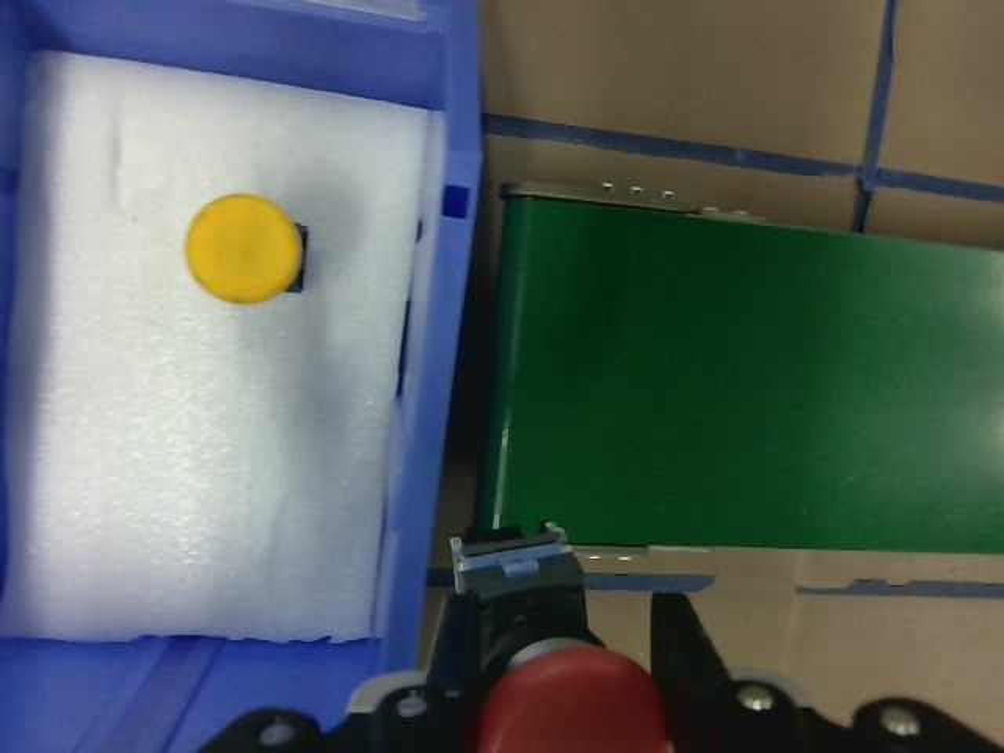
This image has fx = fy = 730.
### Compared to 8 cm, is the yellow button wider?
no

